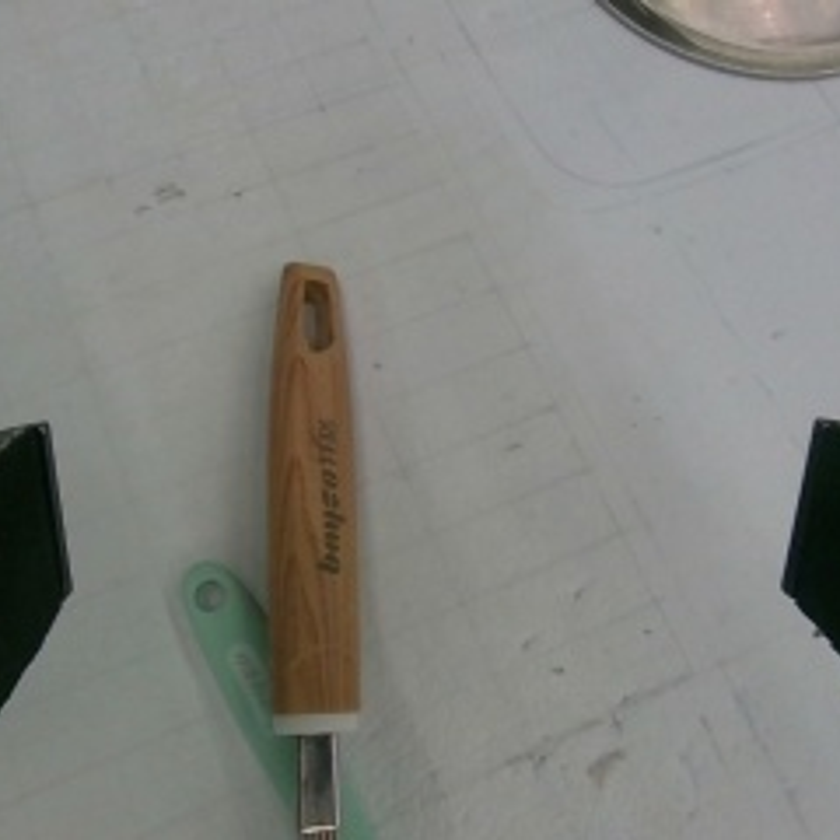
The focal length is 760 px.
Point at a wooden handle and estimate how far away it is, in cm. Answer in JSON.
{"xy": [313, 509], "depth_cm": 18.3}
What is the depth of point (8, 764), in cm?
18.2
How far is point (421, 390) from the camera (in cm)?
21.2
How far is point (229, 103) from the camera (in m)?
0.238
